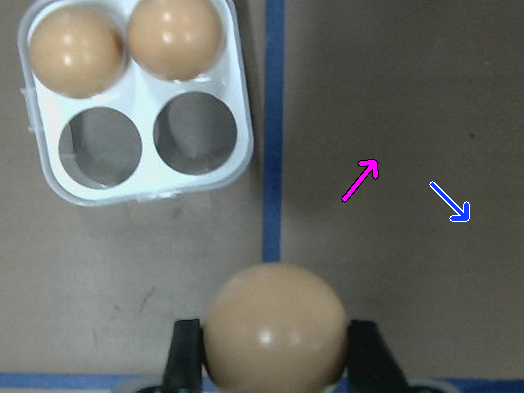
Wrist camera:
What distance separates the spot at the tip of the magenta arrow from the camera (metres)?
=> Around 0.285 m.
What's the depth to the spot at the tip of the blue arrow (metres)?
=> Around 0.291 m.
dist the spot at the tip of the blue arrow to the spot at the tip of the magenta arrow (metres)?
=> Around 0.057 m.
